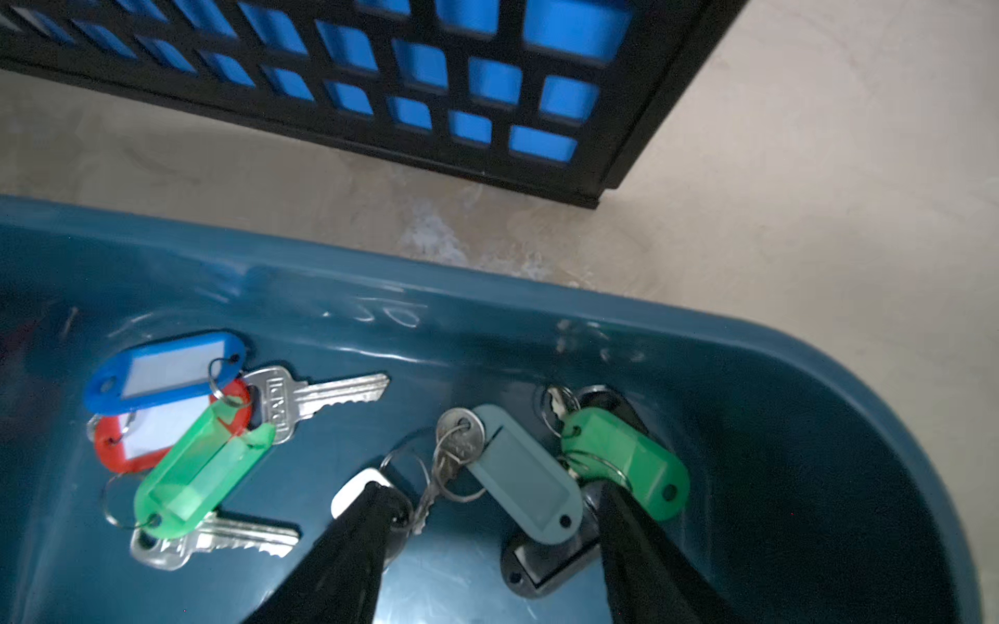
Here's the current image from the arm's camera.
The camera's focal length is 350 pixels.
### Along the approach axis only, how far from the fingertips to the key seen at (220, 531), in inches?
Approximately 0.4 in.

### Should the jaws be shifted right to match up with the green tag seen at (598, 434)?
Yes.

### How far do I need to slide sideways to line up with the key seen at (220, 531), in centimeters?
Left by 9.3 cm.

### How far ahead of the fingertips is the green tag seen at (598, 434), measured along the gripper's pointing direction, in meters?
Approximately 0.028 m.

